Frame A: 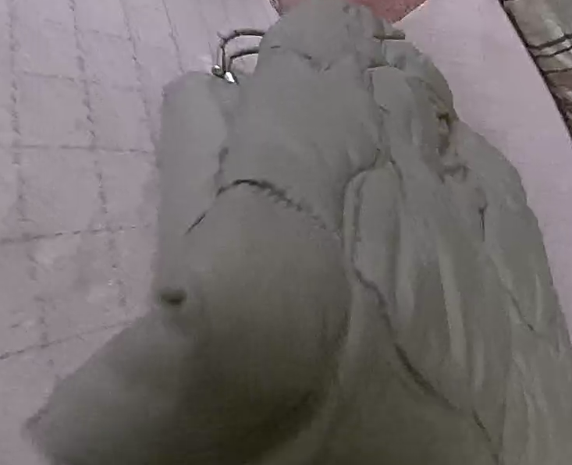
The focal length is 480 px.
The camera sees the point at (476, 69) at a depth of 48 cm.
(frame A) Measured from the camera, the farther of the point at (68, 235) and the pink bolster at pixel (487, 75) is the pink bolster at pixel (487, 75).
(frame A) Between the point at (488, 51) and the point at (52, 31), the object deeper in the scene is the point at (488, 51).
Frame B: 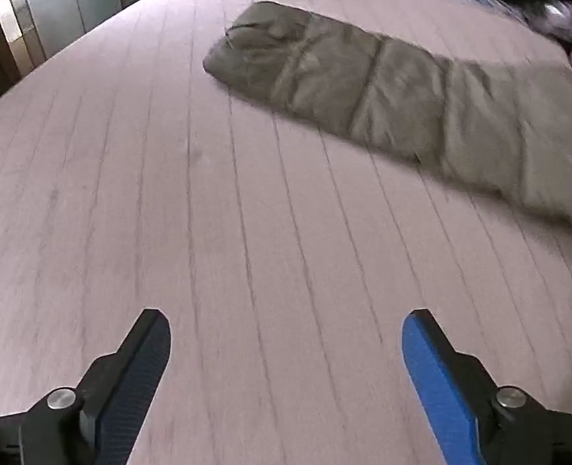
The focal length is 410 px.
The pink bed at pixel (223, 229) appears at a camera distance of 28 cm.
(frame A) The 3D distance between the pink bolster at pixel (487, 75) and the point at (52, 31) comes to 45 cm.
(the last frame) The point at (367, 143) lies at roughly 32 cm from the camera.
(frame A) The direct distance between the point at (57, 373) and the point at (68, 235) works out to 4 cm.
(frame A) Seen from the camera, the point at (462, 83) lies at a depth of 48 cm.
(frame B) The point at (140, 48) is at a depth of 39 cm.
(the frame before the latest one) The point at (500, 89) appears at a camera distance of 49 cm.
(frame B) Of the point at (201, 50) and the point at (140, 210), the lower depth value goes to the point at (140, 210).
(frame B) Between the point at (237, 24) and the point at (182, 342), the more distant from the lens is the point at (237, 24).
